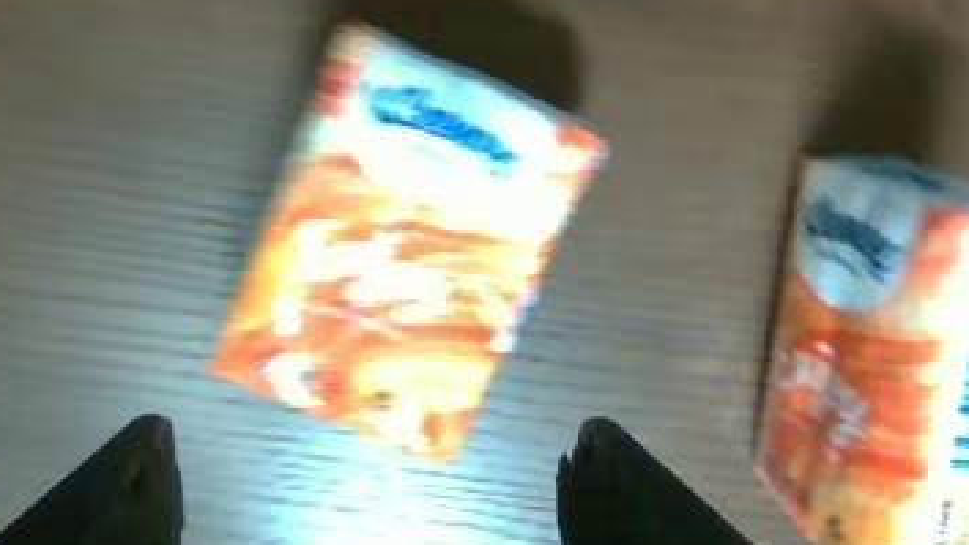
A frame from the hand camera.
[INFO] the orange Kleenex pack located at (940,267) depth estimate: 14.4 cm.
[INFO] the orange Kleenex pack located at (940,267) lateral position vs fingertips: 9.5 cm right.
